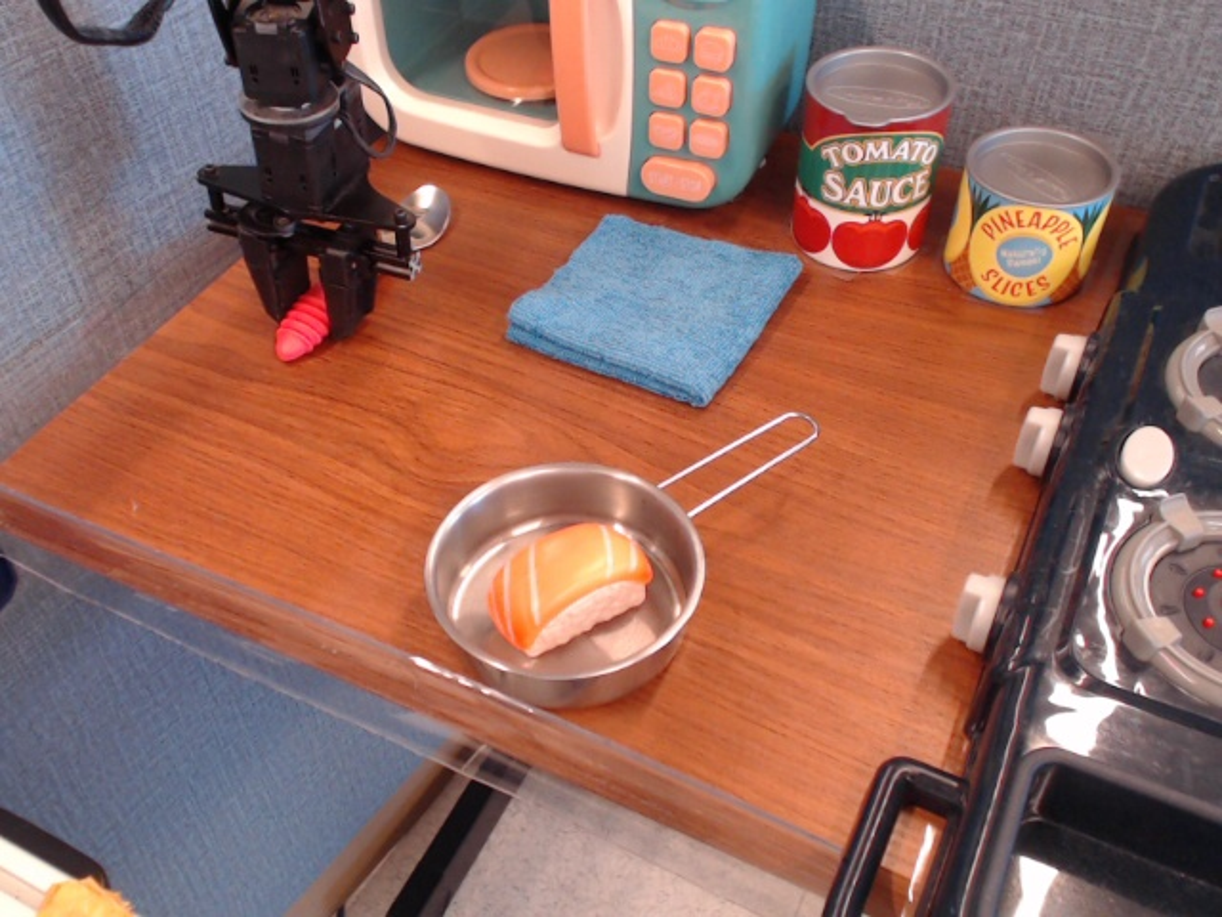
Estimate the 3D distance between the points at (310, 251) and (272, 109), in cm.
7.1
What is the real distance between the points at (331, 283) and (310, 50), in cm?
10.3
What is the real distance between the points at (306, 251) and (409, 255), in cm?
5.0
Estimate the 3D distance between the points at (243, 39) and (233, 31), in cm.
0.5
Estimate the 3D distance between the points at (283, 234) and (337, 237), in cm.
2.5
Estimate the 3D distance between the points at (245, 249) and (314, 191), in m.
0.052
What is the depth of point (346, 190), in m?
0.505
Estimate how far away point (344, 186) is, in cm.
50.3
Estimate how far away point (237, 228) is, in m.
0.508
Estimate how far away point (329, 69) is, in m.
0.460
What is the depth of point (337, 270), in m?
0.504
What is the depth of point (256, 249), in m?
0.511
